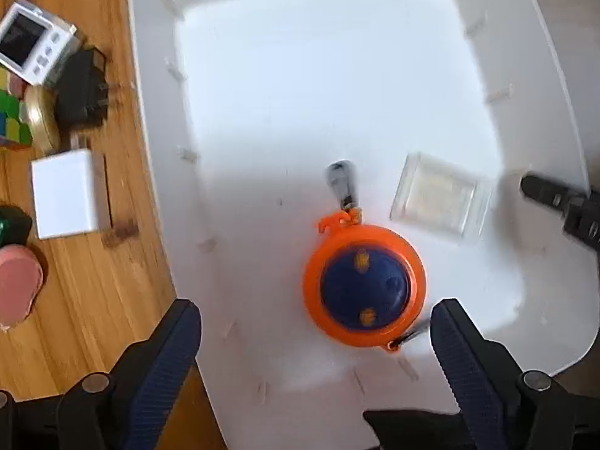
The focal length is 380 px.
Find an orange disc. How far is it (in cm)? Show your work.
Location: (364, 283)
Opposite edges: (316, 246), (425, 272)
Size in pixels = sqrt((425 - 316)**2 + (272 - 246)**2) = 112 px
True size ~ 6.6 cm
Depth = focal length * true size / size in pixels = 380 * 6.6 / 112 = 22.4 cm
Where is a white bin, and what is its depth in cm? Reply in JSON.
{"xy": [555, 89], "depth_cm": 19.4}
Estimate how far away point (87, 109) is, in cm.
22.3
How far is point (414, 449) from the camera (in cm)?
16.6
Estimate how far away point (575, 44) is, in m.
1.01
